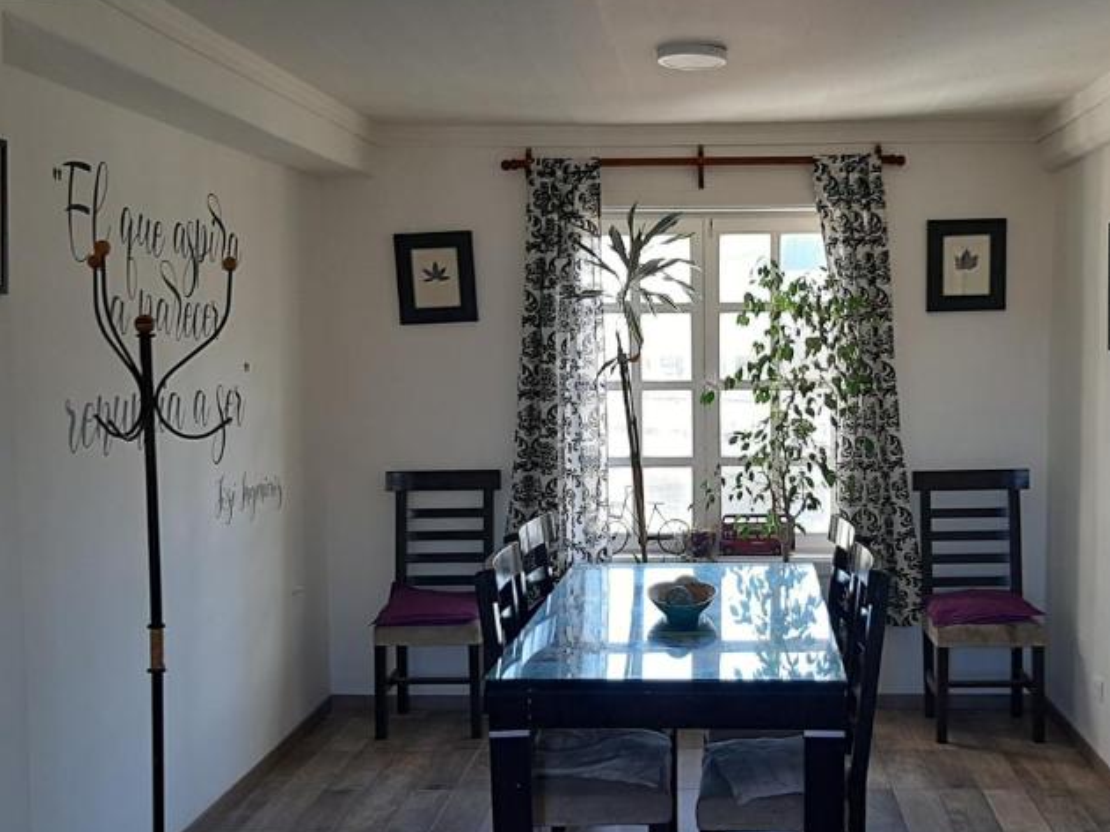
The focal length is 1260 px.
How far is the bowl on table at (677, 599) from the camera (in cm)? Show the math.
Edges: (647, 592), (715, 592)
Physical span ≈ 17.6 cm
Span in the image = 715 - 647 = 68 px
Distance from the camera = focal length · physical span / span in the image = 1260 · 17.6 / 68 = 326.1 cm
